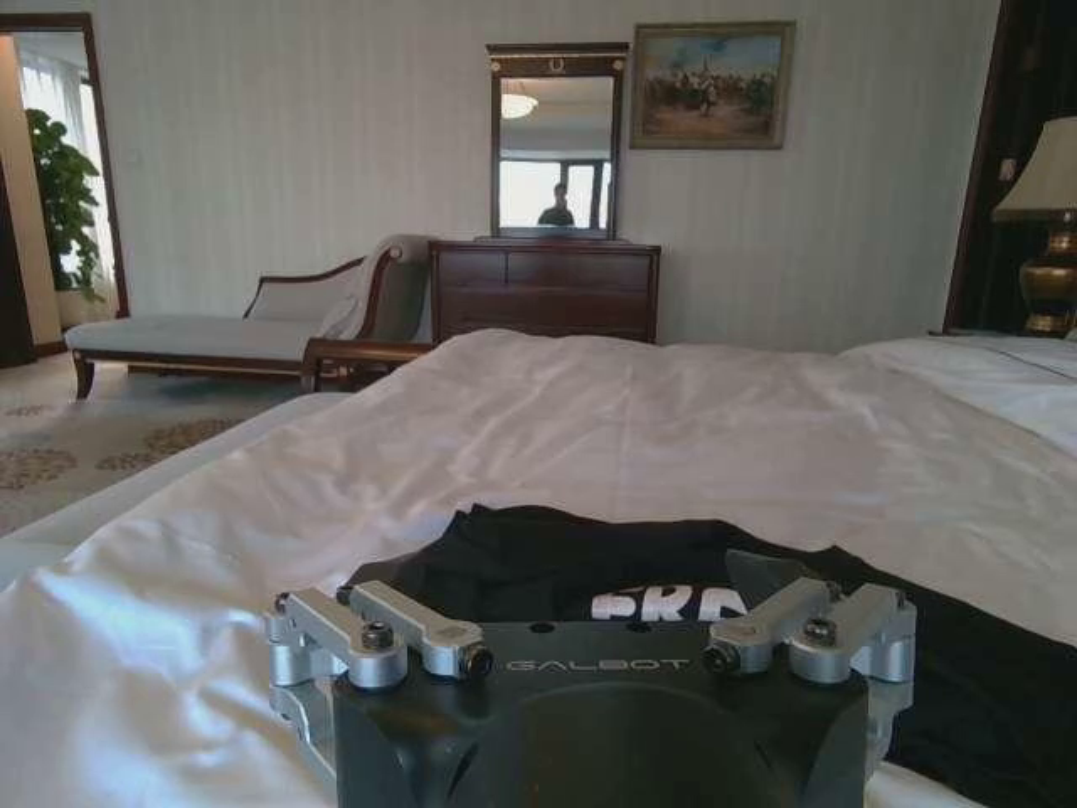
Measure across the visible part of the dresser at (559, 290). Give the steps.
True span ≈ 111.6 cm
Edges: (433, 290), (657, 290)
Apparent span = 657 − 433 = 224 px
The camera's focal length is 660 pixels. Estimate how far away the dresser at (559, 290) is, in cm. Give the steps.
Distance from the camera = focal length × true span / apparent span = 660 × 111.6 / 224 = 328.8 cm
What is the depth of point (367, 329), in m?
3.194
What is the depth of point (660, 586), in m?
0.479
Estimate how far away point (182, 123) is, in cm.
378.5
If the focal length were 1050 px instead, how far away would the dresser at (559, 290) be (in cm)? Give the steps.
Distance from the camera = focal length × true span / apparent span = 1050 × 111.6 / 224 = 523.1 cm
